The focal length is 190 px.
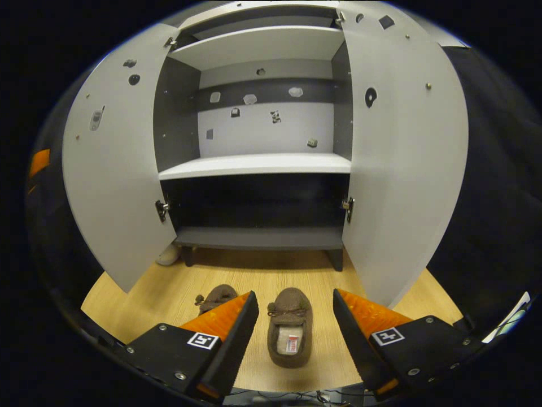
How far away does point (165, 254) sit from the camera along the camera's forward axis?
1.616ft

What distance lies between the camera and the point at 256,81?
20.90 inches

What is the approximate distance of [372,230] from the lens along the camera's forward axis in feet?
0.882

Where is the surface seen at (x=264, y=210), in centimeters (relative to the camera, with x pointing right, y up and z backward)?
(-2.3, -2.6, -63.6)

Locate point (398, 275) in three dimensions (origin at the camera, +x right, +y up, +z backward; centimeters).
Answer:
(16.4, -10.8, -17.6)

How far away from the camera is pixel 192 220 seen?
0.588 metres

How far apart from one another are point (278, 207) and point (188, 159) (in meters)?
0.381

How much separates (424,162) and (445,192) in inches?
1.83

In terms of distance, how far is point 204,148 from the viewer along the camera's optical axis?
649 millimetres

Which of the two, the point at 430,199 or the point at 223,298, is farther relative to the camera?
the point at 223,298

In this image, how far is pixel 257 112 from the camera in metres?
0.584

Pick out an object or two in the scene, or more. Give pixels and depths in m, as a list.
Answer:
- cabinet shelf (256, 165): 0.410 m

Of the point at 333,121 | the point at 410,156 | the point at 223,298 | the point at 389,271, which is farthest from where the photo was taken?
the point at 333,121

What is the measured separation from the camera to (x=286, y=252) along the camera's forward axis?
59.2 cm

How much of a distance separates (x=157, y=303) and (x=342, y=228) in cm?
61.3

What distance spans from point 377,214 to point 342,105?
39.3cm

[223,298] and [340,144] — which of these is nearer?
[223,298]

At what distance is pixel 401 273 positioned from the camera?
17.0 centimetres
